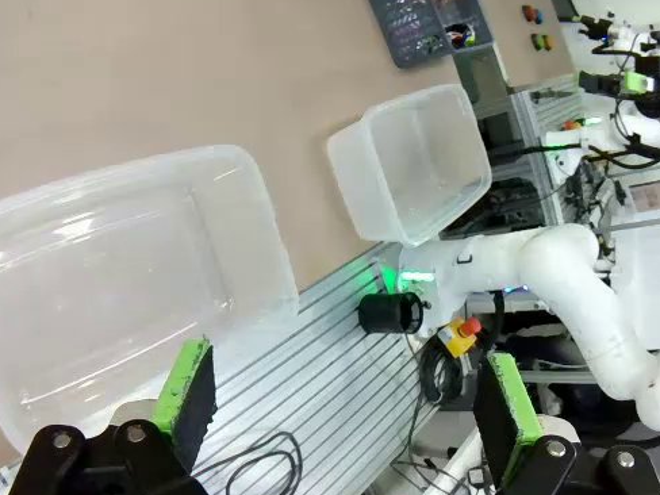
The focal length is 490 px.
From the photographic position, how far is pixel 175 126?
55.4 centimetres

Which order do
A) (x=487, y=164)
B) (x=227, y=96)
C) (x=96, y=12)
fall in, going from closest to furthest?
1. (x=96, y=12)
2. (x=227, y=96)
3. (x=487, y=164)

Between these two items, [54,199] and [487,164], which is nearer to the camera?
[54,199]

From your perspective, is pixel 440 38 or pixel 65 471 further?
pixel 440 38

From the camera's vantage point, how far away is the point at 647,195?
6.296ft

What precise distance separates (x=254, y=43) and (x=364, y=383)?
26.07 inches

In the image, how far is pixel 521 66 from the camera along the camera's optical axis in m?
1.593

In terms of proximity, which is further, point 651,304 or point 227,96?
point 651,304

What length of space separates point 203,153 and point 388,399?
0.712 m

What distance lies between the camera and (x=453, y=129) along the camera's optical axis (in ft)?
3.048

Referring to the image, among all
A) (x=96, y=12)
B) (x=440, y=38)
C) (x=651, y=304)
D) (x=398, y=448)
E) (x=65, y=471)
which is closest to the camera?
(x=65, y=471)

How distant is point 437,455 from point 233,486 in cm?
52.9

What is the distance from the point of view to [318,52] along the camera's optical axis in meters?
0.737

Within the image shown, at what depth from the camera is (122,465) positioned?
0.292ft

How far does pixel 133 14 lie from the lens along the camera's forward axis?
20.38 inches

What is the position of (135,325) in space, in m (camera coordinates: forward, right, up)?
(0.500, -0.210, -0.085)

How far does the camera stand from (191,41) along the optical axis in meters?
0.575

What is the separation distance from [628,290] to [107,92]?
6.554ft

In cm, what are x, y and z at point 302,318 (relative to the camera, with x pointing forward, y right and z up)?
(86.1, -4.9, -12.5)

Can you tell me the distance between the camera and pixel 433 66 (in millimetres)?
978

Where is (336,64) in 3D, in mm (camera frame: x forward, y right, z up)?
(764, 11, 299)

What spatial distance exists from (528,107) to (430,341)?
116.5cm

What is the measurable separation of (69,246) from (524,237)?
769 millimetres
